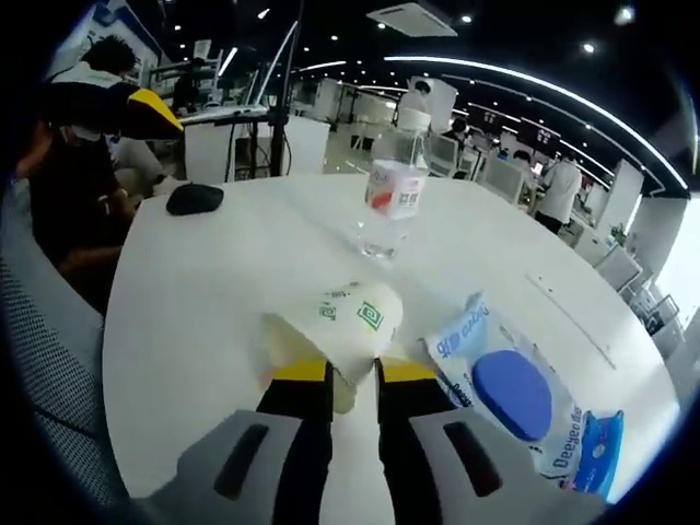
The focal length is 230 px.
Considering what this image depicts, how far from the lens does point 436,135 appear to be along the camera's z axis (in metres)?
2.476

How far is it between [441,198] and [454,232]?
195 millimetres

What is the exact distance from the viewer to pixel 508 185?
1.739 m

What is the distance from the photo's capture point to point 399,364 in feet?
0.319

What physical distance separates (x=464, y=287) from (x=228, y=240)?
0.985 ft

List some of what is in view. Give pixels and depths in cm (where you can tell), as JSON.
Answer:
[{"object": "black mouse", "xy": [195, 198], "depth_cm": 27.8}, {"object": "white table", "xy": [186, 317], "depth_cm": 15.6}, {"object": "seated person", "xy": [66, 175]}, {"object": "wipes pack", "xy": [506, 395], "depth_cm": 13.7}, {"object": "clear water bottle", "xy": [394, 202]}, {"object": "pale paper cup", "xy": [348, 317], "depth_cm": 12.6}]

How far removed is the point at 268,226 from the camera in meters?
0.292

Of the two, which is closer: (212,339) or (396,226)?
(212,339)

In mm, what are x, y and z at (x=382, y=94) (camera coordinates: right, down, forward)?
(665, -3784, 4356)

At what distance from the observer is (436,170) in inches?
102.72

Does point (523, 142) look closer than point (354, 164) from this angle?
Yes

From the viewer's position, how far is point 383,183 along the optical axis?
22.4 cm

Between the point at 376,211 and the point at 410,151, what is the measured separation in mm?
73

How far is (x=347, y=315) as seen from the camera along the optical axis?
12.7cm

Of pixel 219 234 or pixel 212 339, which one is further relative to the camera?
pixel 219 234

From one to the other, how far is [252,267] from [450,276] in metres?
0.239

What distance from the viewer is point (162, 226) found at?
9.54 inches

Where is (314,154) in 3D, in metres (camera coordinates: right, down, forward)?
(-0.336, -0.891, 1.834)
